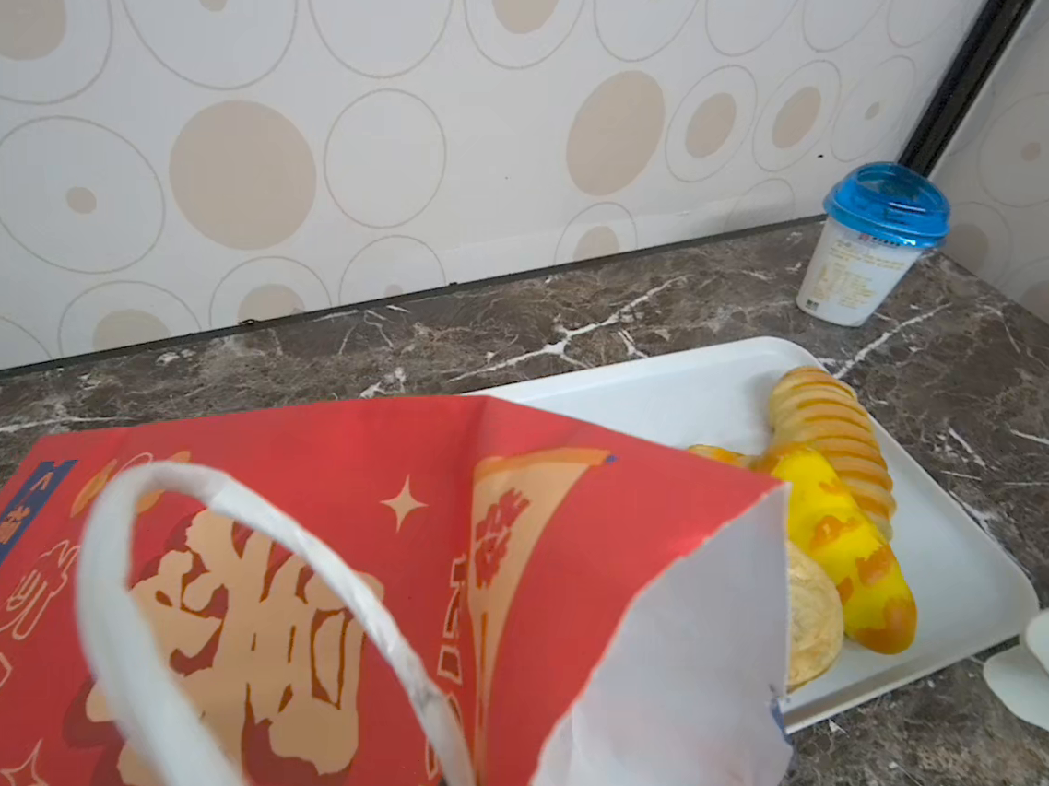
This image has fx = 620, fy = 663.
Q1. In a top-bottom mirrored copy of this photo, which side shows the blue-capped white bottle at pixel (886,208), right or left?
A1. right

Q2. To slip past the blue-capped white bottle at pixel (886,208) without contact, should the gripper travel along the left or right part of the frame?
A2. left

